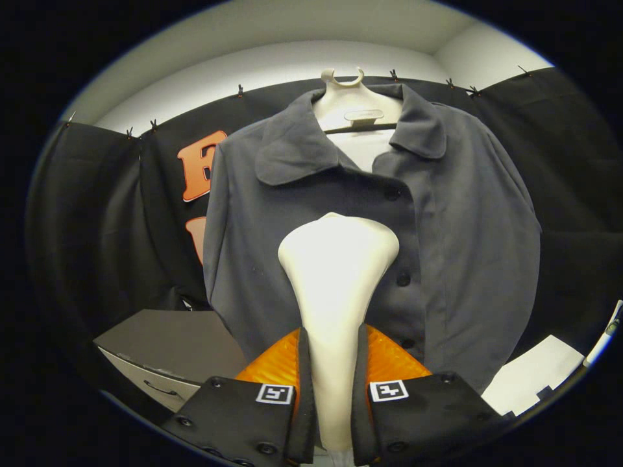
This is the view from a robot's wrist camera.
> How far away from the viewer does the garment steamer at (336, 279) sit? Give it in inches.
~5.6 inches
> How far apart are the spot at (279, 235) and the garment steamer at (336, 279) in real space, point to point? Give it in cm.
~8.9 centimetres
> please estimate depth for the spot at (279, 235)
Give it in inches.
~8.2 inches
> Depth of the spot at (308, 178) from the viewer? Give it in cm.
~20.7 centimetres
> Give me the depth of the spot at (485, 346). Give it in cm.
~17.9 centimetres
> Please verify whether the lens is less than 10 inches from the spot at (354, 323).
yes
